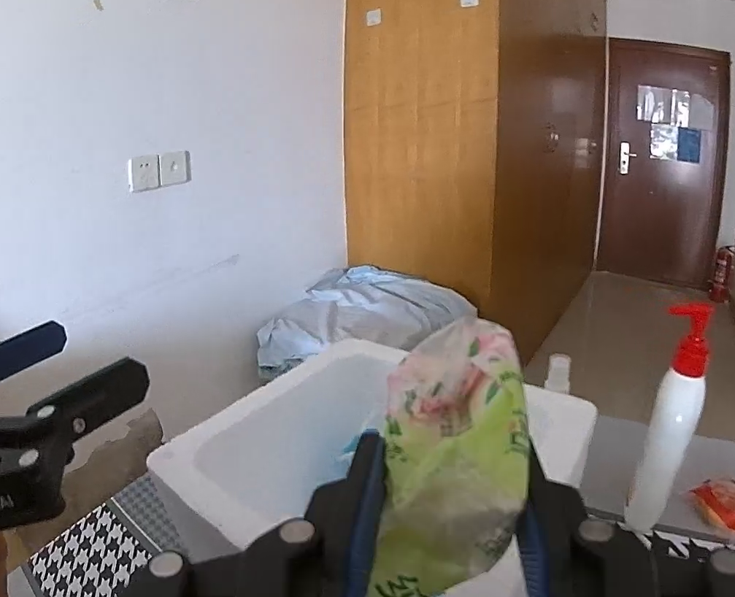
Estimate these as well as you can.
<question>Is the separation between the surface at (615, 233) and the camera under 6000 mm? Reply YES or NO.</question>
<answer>YES.</answer>
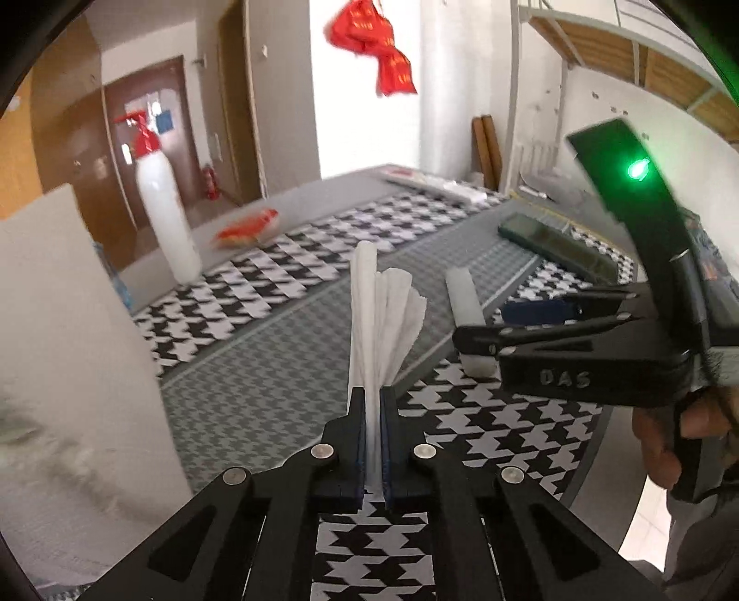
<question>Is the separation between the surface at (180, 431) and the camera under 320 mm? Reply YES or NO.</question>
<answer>YES.</answer>
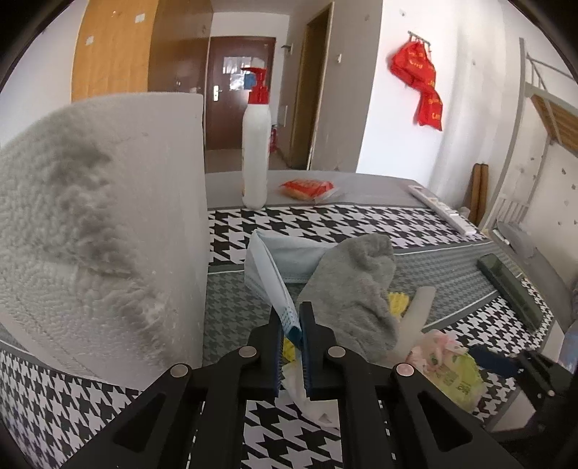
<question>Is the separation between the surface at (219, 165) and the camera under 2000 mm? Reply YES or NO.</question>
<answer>NO.</answer>
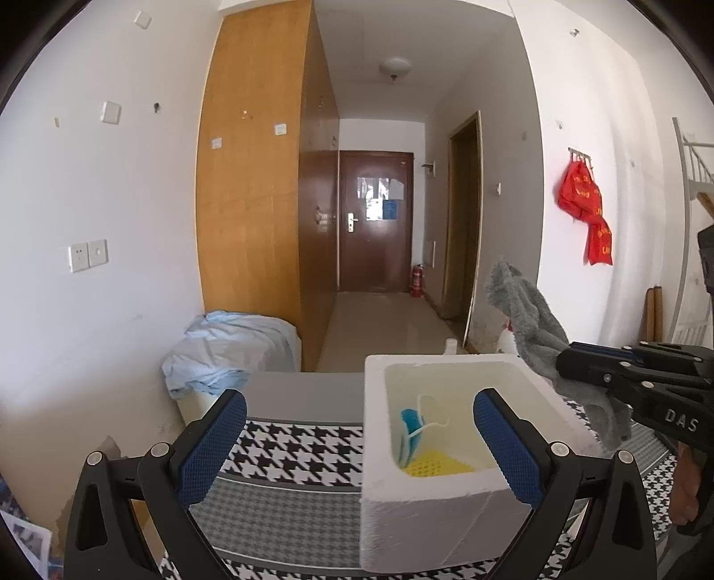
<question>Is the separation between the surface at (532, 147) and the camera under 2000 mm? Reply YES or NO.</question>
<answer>YES.</answer>
